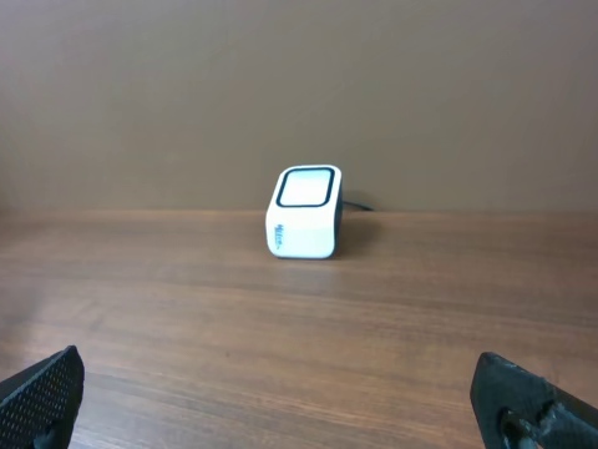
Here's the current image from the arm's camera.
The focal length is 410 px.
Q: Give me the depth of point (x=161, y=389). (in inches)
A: It's about 13.6 in away.
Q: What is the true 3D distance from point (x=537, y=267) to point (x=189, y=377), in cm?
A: The distance is about 37.8 cm.
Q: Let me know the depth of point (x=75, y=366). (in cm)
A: 8.9 cm from the camera.
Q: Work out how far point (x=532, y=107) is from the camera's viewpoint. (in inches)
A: Depth: 20.3 in.
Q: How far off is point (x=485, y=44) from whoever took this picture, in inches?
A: Depth: 19.6 in.
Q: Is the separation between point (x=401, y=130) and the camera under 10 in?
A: No
